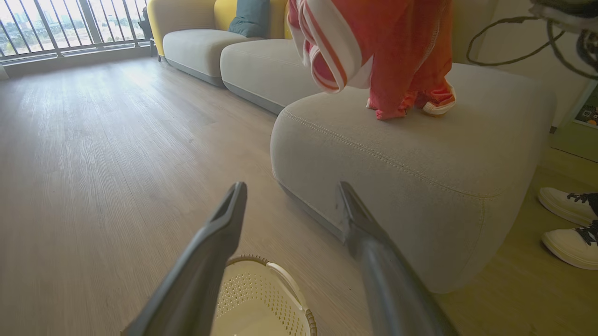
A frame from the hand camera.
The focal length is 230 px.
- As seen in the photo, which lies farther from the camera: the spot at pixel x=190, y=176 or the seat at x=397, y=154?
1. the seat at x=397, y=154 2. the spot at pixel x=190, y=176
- 2.
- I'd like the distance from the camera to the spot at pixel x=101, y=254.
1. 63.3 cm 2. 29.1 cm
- 1.
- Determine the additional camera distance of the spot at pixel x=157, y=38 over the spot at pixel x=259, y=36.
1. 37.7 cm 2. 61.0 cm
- 2.
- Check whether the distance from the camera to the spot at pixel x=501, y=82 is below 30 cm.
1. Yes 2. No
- 2.
